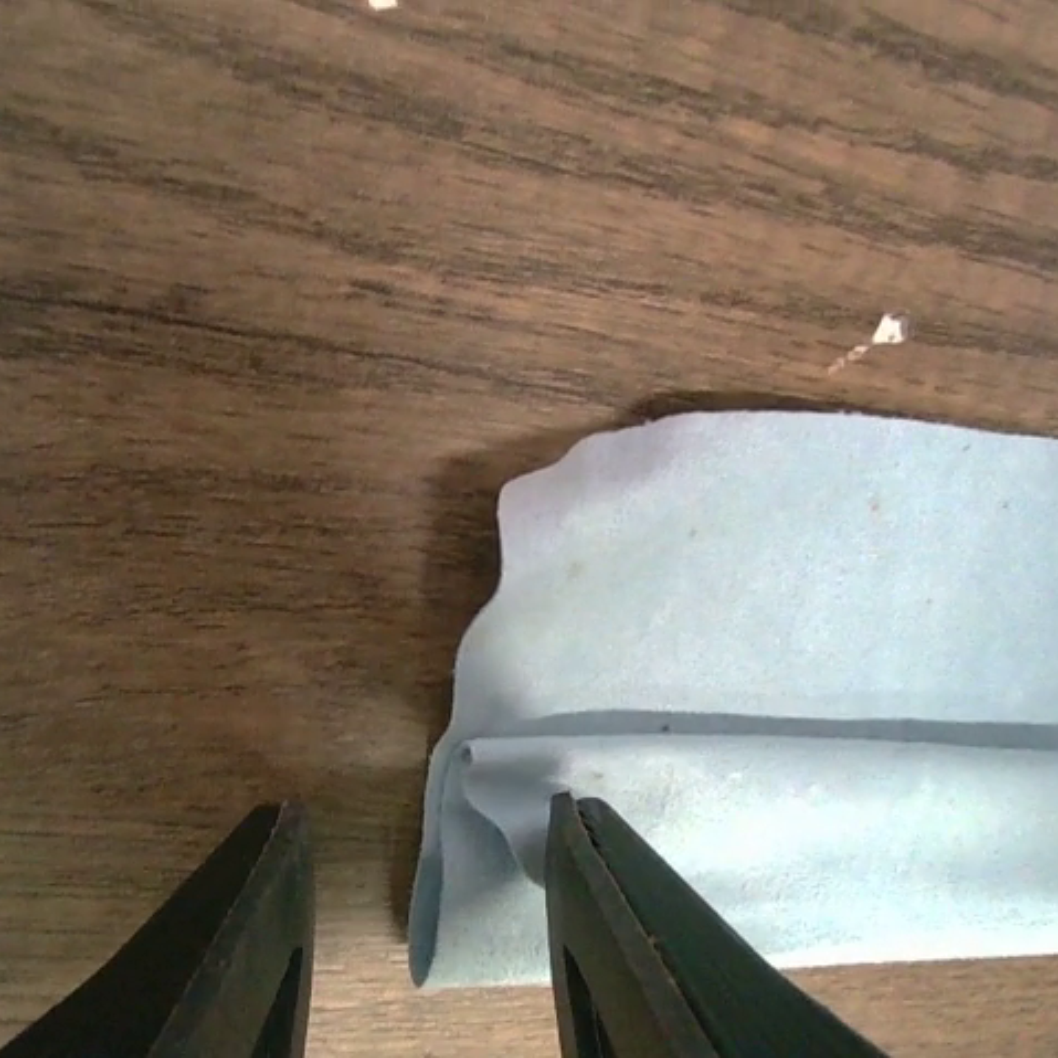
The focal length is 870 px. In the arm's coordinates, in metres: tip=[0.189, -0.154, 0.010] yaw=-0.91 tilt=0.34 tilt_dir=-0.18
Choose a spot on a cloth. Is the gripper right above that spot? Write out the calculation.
Cloth: pixel (818, 639)
Going straight down, the gripper lands at: (424, 835)
Gap right in the picture: about 0.052 m
Gap up in the picture: about 0.018 m
Picture right, in the arm's axes = (cos(yaw), sin(yaw)) = (cos(-0.91), sin(-0.91)) = (0.614, -0.790)
Picture up, in the arm's axes = (-sin(yaw), cos(yaw)) = (0.790, 0.614)
Move = gap right * picture right + gap up * picture up = 0.052 * (0.614, -0.790) + 0.018 * (0.790, 0.614) = (0.046, -0.030) m
Goal = tip + move = (0.189, -0.154) + (0.046, -0.030) = (0.235, -0.184) m
Length of the move = sqrt(0.046^2 + (-0.030)^2) = 0.055 m
Lined up (within 0.02 m)? 0.055 >= 0.02, so no
